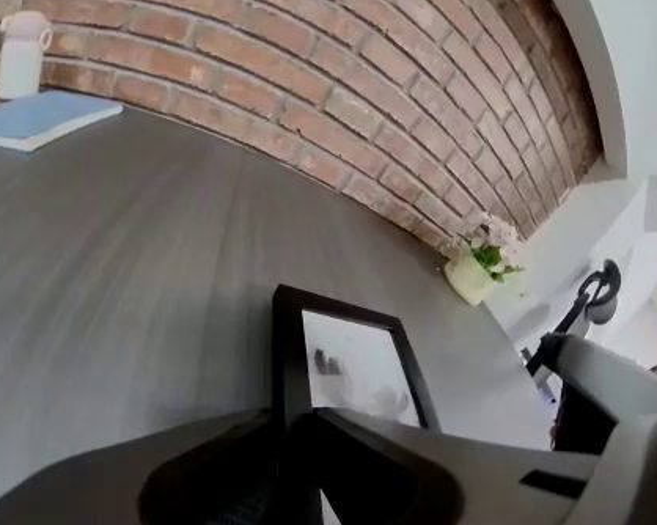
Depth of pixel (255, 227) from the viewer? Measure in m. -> 0.217
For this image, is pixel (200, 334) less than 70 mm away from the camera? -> no
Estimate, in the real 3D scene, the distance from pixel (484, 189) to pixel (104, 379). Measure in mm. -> 780
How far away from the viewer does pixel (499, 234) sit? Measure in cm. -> 43.1
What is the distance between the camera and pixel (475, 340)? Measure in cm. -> 36.5
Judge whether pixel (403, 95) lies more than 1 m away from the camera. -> no
